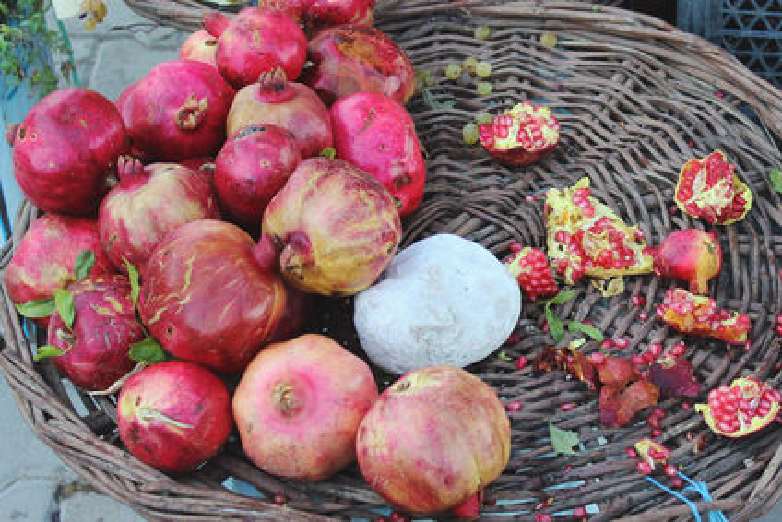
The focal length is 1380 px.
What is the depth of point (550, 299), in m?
0.937
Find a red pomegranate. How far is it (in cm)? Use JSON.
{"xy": [213, 294], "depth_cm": 79.4}
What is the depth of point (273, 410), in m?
0.786
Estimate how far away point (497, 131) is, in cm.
100.9
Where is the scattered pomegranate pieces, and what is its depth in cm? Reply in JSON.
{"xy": [591, 238], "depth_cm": 92.5}
